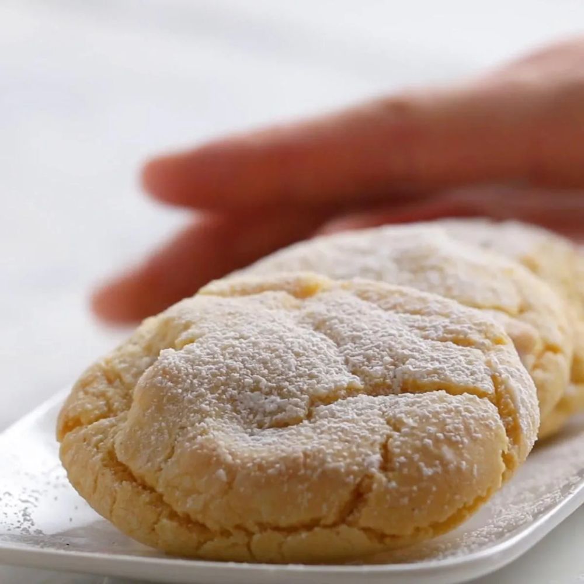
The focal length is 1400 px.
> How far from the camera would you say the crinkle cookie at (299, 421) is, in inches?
about 8.4 inches
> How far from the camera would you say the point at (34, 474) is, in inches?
about 9.4 inches
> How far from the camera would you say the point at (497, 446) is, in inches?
about 8.3 inches
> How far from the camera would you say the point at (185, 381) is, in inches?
about 8.6 inches
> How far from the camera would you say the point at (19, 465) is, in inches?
about 9.5 inches
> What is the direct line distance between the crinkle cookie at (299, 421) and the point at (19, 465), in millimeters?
about 57 millimeters
